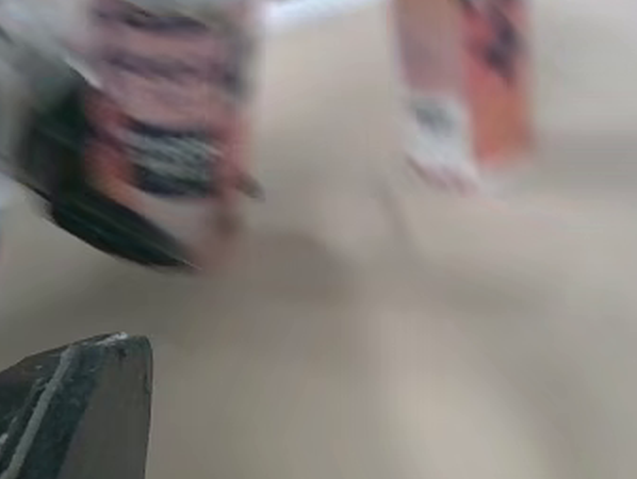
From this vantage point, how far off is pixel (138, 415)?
9.2 centimetres.
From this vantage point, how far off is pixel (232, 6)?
29.8 centimetres.
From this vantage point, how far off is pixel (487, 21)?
35.3 centimetres.
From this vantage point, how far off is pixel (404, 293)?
31.8 centimetres.
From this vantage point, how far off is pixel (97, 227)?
35.3 centimetres.
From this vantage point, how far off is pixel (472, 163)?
38.6 centimetres.
